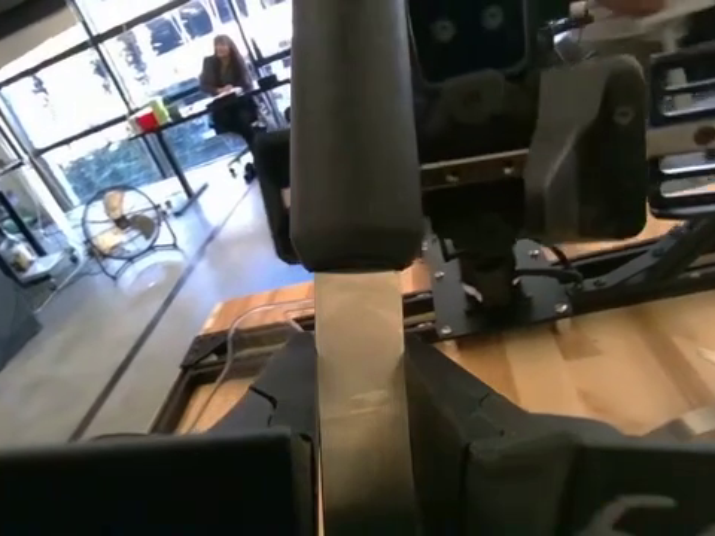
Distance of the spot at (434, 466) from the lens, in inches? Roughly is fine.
Around 3 inches.

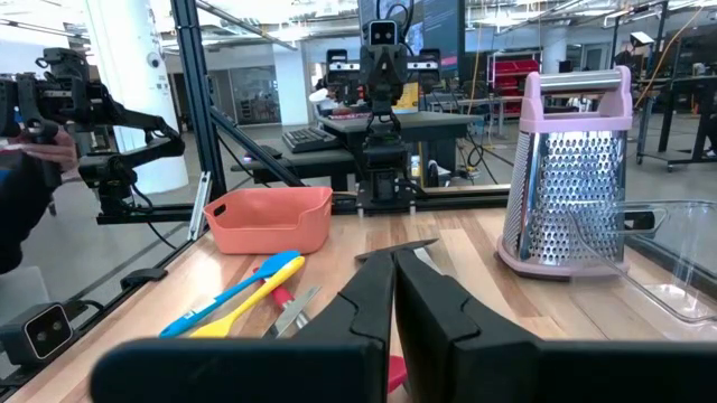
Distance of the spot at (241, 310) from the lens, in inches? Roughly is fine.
Around 16 inches.

